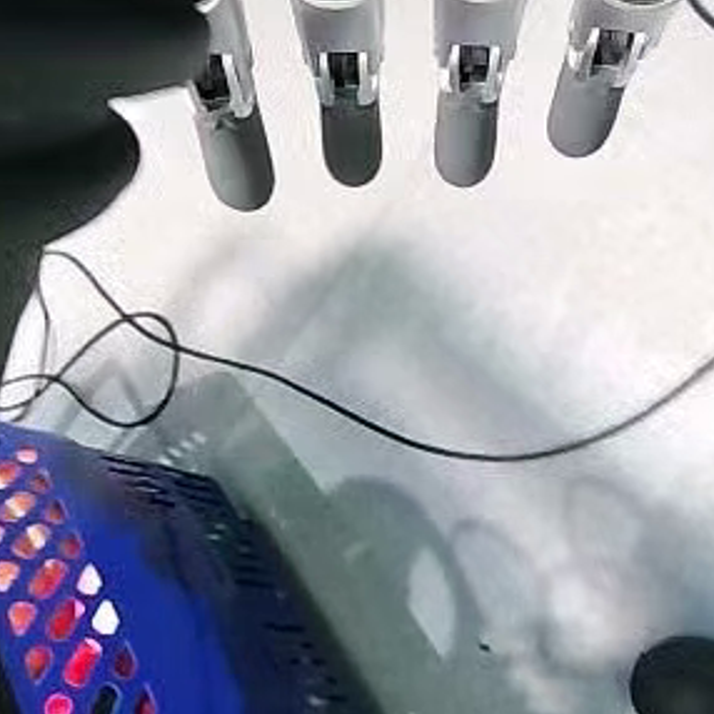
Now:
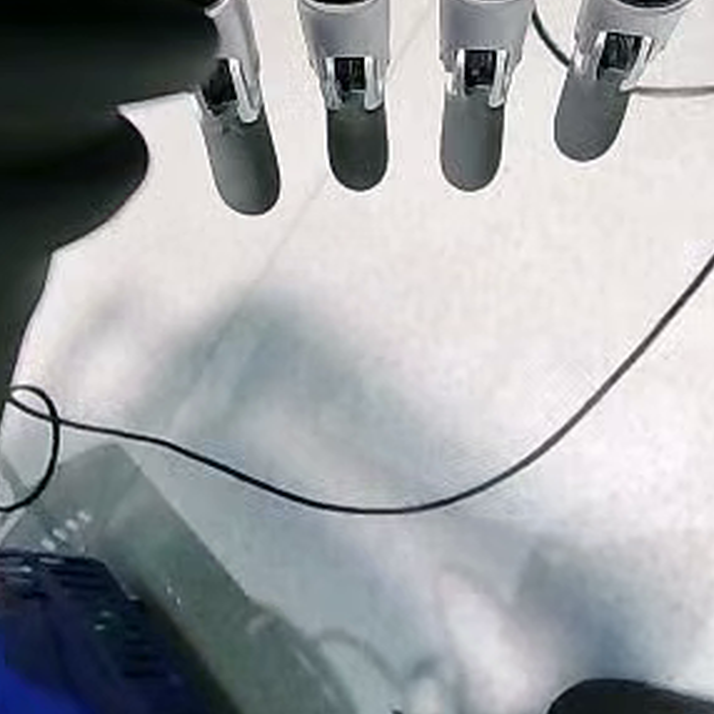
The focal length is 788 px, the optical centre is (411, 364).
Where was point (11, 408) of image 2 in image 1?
[136, 335]
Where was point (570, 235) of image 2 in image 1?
[698, 197]
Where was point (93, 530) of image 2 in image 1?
[206, 451]
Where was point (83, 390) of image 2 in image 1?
[202, 320]
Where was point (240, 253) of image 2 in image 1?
[359, 197]
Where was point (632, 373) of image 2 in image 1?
out of view
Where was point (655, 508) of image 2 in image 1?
out of view
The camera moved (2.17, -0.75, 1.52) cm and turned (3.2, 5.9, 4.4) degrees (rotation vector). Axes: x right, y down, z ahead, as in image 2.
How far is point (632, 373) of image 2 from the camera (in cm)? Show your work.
Match in image 1: out of view, so can't triangulate
Estimated depth ≈ 55.5 cm
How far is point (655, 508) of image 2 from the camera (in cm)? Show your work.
Match in image 1: out of view, so can't triangulate
Estimated depth ≈ 52.6 cm
